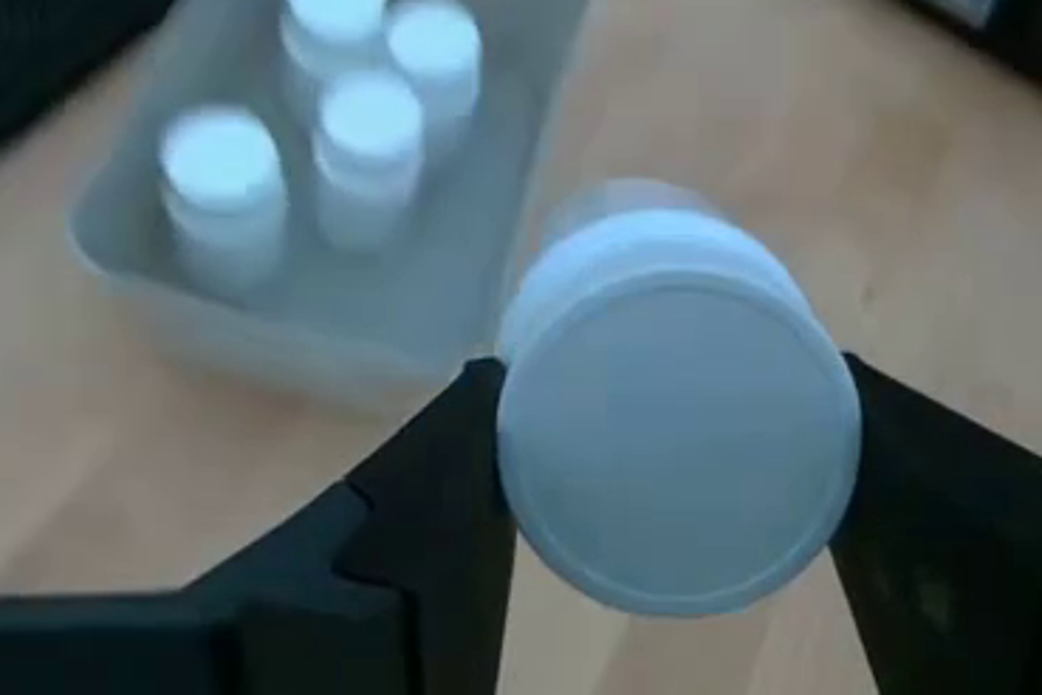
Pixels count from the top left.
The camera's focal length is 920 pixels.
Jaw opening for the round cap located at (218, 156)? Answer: ~1.4 inches.
